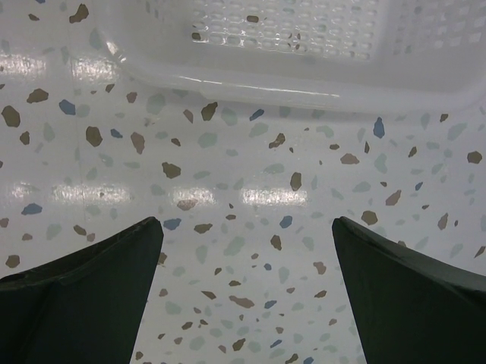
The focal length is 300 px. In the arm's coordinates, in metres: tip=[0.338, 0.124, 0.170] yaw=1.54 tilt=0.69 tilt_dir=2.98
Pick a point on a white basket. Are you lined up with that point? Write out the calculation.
White basket: pixel (304, 83)
Where the gripper would land, going straight down: (231, 174)
Offset right in the picture ~ 0.043 m
Offset up in the picture ~ 0.075 m
Picture right, in the arm's axes = (cos(yaw), sin(yaw)) = (cos(1.54), sin(1.54)) = (0.031, 1.000)
Picture up, in the arm's axes = (-sin(yaw), cos(yaw)) = (-1.000, 0.031)
Move = offset right * picture right + offset up * picture up = 0.043 * (0.031, 1.000) + 0.075 * (-1.000, 0.031) = (-0.074, 0.045) m
New position = tip + move = (0.338, 0.124) + (-0.074, 0.045) = (0.264, 0.169) m
Length of the move = sqrt((-0.074)**2 + 0.045**2) = 0.087 m
Lined up (within 0.02 m)? 0.087 >= 0.02, so no
